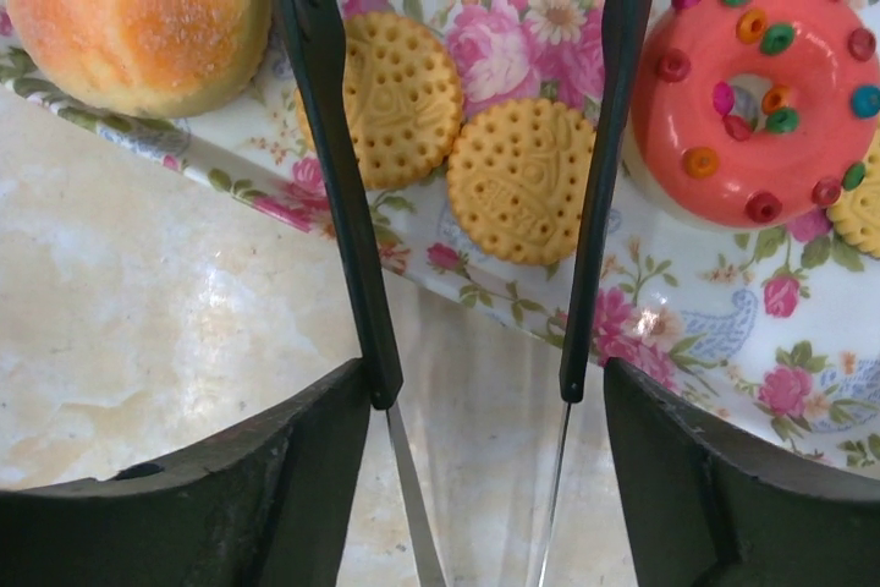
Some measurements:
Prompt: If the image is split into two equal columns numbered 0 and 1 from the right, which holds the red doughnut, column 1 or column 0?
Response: column 0

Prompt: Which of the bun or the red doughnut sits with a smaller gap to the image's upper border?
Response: the bun

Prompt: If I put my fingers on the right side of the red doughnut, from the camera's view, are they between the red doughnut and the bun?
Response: no

